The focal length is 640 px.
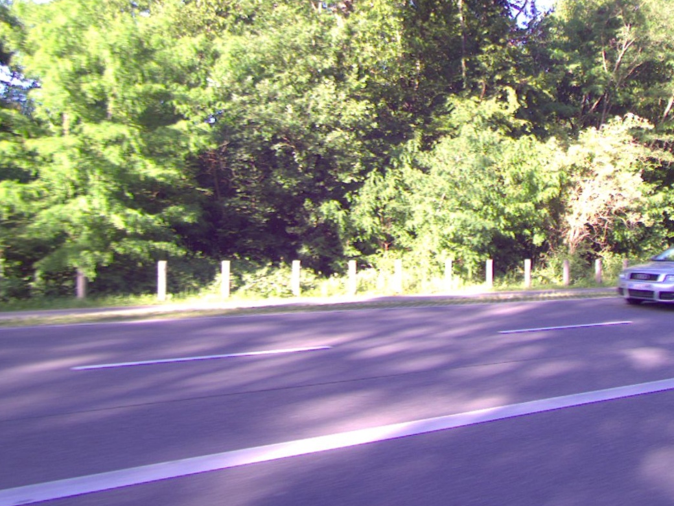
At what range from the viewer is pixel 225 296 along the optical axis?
14.1 m

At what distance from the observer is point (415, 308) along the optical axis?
11.4 metres

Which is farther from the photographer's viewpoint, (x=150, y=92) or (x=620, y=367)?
(x=150, y=92)

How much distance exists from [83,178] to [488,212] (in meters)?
13.3

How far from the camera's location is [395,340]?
26.8 feet

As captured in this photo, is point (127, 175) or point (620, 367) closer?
point (620, 367)

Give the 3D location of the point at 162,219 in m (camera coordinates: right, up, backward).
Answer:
(-4.30, 0.79, -15.71)

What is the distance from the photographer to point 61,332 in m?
8.30

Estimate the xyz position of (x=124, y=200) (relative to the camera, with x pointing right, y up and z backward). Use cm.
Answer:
(-535, 126, -1600)

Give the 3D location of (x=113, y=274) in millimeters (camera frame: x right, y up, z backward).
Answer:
(-5145, -470, -14740)

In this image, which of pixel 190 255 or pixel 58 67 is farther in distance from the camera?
pixel 190 255

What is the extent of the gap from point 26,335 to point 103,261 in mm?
7868

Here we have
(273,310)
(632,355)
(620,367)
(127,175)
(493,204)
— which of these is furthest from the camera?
(493,204)

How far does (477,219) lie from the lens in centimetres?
1832

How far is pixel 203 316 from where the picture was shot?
1003 cm

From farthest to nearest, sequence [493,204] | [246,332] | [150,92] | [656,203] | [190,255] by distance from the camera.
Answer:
[656,203], [493,204], [150,92], [190,255], [246,332]

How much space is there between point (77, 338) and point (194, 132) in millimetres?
8069

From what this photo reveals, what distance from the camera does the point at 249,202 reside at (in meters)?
20.5

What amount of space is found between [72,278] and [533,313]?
32.6 feet

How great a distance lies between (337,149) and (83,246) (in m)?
9.83

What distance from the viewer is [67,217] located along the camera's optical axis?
47.0 ft

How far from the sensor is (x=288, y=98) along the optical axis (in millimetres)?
19202

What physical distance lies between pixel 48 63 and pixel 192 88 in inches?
282
